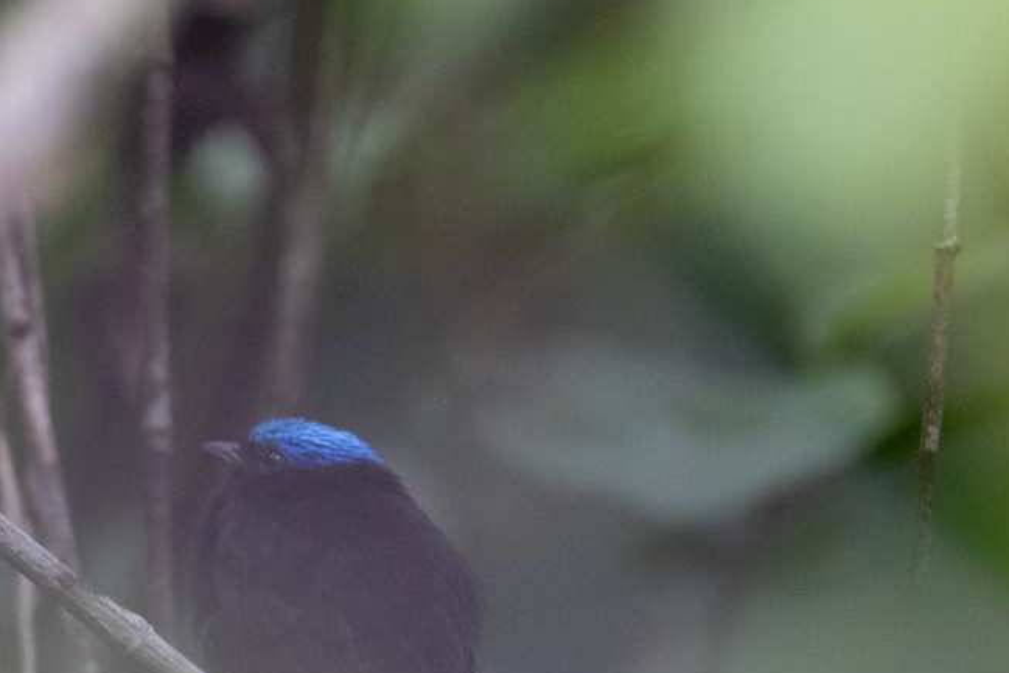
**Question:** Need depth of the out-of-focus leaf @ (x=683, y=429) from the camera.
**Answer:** 18.8 inches

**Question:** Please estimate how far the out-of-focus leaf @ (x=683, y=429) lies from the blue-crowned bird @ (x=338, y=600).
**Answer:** 3.4 inches

